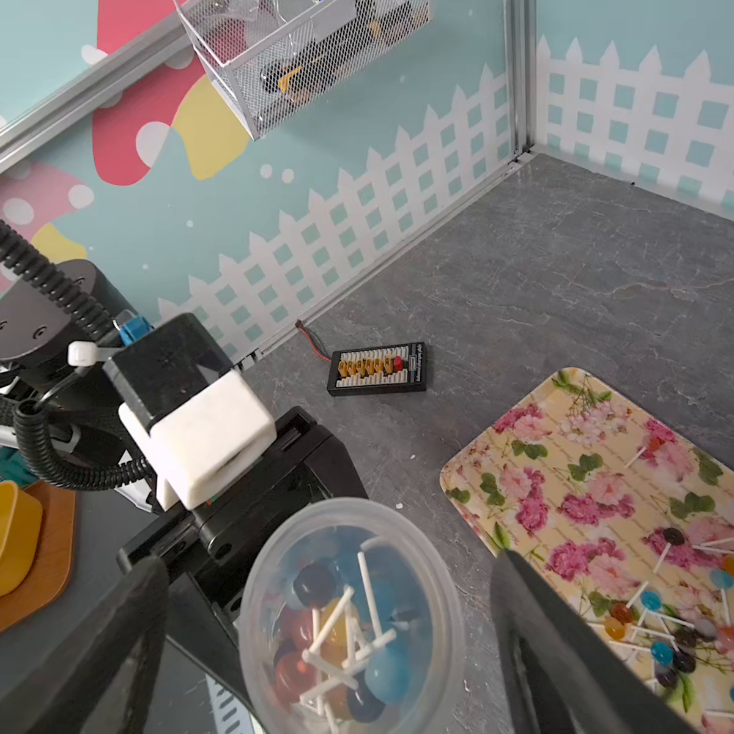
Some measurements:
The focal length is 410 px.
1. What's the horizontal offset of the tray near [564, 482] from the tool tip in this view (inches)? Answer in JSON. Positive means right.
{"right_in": 9.9}
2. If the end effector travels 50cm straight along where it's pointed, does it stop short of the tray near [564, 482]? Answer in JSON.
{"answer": false}
